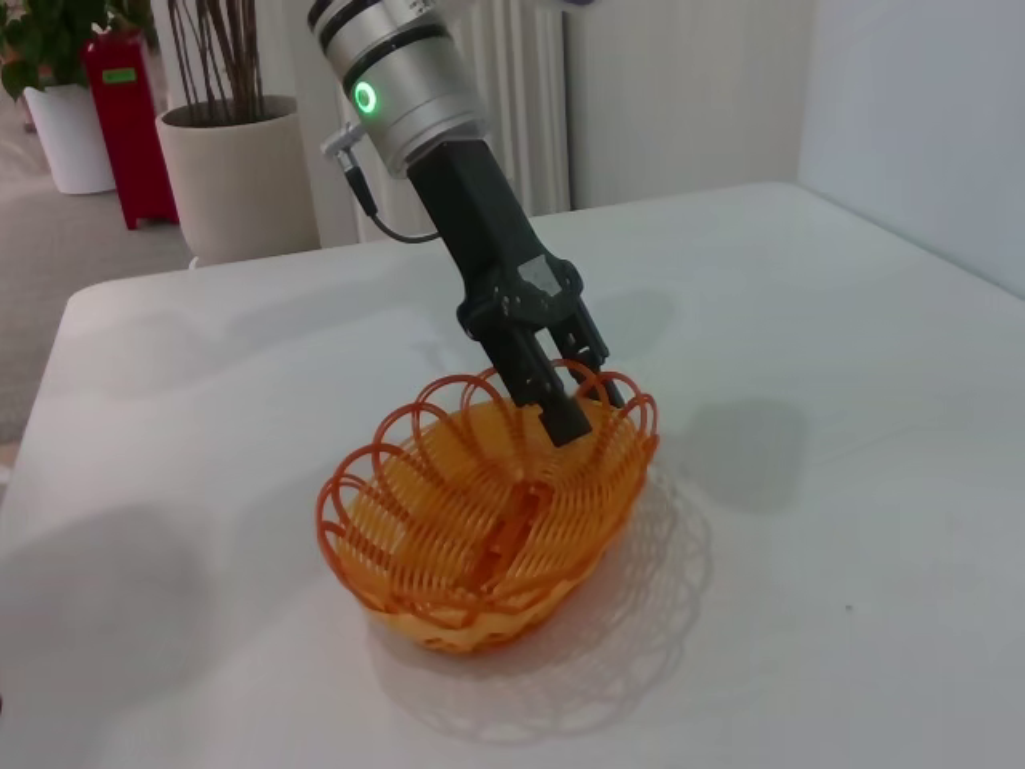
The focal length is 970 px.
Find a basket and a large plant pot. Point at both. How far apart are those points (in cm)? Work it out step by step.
Basket: pixel (460, 524), depth ≈ 42.1 cm
Large plant pot: pixel (66, 119), depth ≈ 335.1 cm
Difference in the image plane ≈ 181.8 cm
Depth difference = 335.1 - 42.1 = 293.0 cm
Total distance = sqrt(difference in the image plane^2 + depth difference^2) = sqrt(181.8^2 + 293.0^2) = 344.8 cm
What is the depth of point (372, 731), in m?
0.334
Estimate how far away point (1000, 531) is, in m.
0.407
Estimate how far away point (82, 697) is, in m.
0.359
